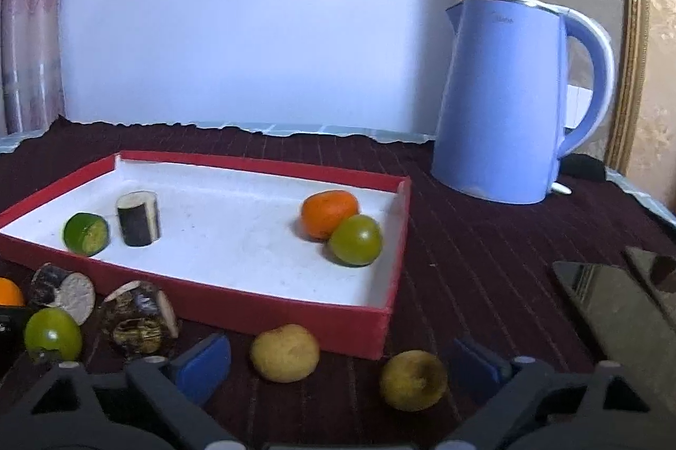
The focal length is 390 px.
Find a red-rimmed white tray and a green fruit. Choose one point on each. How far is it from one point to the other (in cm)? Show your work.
Red-rimmed white tray: at (232, 259), depth: about 26.8 cm
Green fruit: at (355, 242), depth: about 25.5 cm
Offset across the image: about 8.6 cm
Depth offset = 26.8 - 25.5 = 1.3 cm
Straight-line distance = sqrt(offset across the image^2 + depth offset^2) = sqrt(8.6^2 + 1.3^2) = 8.7 cm
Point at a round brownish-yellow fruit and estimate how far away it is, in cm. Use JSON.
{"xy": [413, 378], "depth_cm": 15.8}
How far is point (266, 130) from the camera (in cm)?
64.4
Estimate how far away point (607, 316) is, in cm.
21.4
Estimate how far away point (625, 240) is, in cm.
33.6
